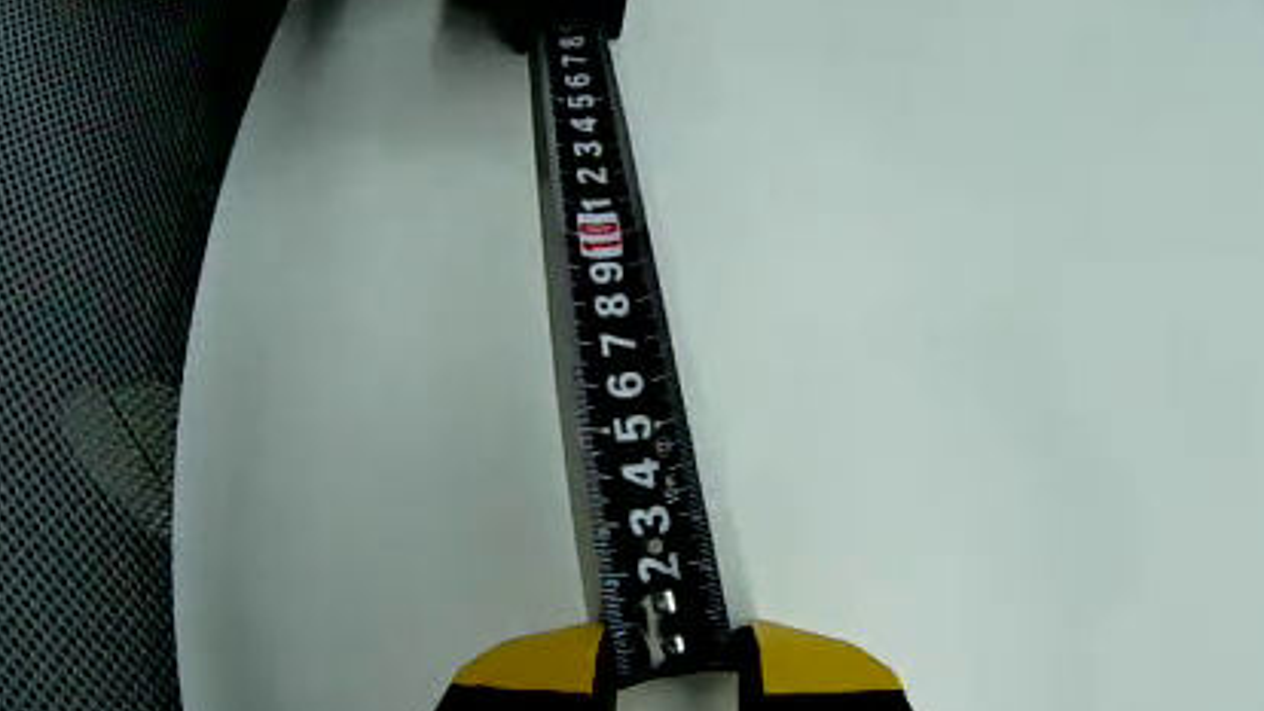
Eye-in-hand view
camera depth of the tape measure (centimetres) = 13
